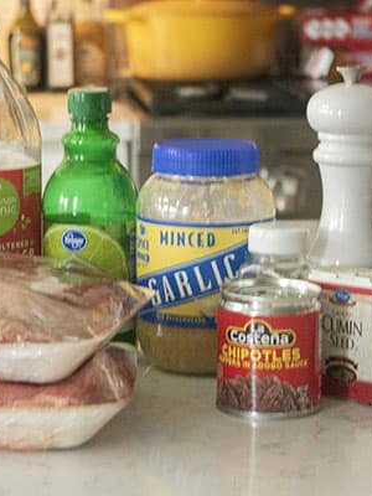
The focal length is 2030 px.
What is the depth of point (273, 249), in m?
1.389
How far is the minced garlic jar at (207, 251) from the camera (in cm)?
145.0
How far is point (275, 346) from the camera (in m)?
1.373
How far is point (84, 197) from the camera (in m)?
1.494
